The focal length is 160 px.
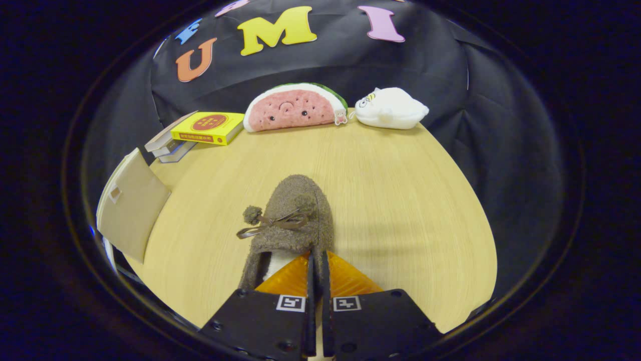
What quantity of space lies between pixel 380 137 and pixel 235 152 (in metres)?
0.38

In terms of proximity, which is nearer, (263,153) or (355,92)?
(263,153)

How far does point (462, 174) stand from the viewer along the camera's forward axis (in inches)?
9.23

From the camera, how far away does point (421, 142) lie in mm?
326

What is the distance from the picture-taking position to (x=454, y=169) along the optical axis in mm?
248

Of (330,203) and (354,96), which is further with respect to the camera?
(354,96)

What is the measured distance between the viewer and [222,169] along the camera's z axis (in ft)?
1.10

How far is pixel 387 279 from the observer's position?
0.14 m

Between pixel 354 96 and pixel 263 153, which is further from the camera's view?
pixel 354 96

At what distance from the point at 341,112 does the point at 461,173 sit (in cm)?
34.4

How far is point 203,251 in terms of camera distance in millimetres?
181

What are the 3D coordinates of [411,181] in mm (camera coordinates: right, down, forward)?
(145, -3, 244)

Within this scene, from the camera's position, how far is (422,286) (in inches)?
4.78

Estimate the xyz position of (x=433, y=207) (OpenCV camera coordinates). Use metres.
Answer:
(0.163, 0.043, 0.199)

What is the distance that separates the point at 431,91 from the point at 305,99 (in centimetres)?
62.4

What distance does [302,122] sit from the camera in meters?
0.41

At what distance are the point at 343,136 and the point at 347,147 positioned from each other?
2.30 inches
